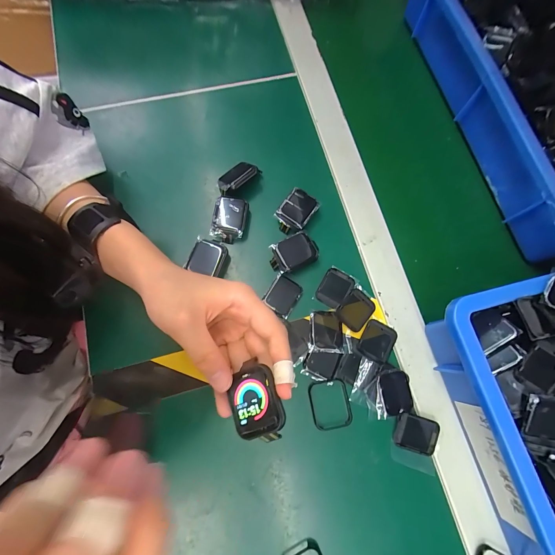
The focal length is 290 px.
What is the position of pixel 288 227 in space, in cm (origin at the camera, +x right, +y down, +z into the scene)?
(1.2, -5.4, 31.3)

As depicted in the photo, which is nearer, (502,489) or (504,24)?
(502,489)

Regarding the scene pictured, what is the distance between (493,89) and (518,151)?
72 mm

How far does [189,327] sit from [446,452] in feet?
0.886

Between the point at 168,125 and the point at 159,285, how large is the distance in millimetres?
449

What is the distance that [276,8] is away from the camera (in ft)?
1.413

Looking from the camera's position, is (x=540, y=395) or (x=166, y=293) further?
(x=540, y=395)

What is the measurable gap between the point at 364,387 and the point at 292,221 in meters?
0.184

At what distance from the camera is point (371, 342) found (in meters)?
0.295

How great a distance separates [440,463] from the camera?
27.2cm

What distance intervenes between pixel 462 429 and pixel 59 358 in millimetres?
423

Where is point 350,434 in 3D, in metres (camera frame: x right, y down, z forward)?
(0.069, 0.149, 0.272)

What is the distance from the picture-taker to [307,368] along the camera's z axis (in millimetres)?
284

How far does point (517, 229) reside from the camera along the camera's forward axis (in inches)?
12.85

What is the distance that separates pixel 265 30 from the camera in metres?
0.407

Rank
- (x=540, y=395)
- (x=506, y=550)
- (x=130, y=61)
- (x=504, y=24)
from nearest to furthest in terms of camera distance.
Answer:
(x=540, y=395), (x=506, y=550), (x=504, y=24), (x=130, y=61)

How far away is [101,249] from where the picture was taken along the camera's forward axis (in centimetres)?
23.9

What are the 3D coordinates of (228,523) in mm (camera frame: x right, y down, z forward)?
(-124, 619, 723)

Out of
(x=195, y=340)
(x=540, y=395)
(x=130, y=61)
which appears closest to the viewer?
(x=195, y=340)

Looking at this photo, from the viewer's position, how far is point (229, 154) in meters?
0.512

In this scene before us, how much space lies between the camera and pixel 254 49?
16.79 inches

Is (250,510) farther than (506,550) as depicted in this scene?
Yes

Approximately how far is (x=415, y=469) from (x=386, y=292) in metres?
0.168
